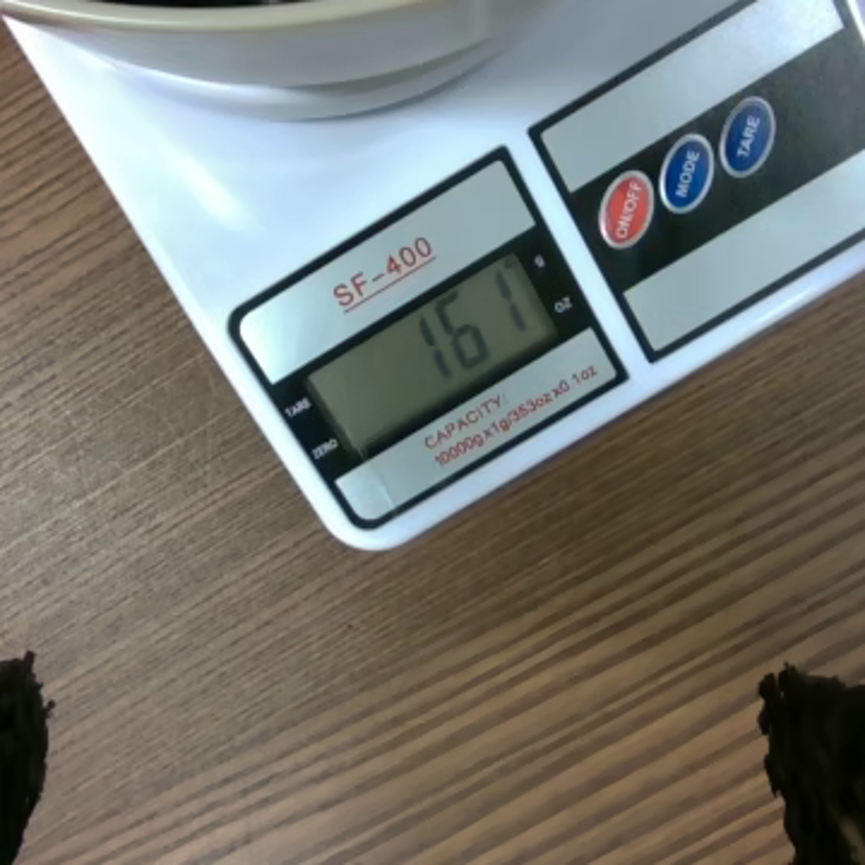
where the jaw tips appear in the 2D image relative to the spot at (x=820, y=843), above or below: Above.
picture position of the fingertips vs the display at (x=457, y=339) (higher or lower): Lower.
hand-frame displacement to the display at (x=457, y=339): Right: 0.007 meters; up: 0.018 meters; forward: 0.085 meters.
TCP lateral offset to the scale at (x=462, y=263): Right: 0.008 meters.
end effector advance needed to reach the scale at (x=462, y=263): 0.089 meters.
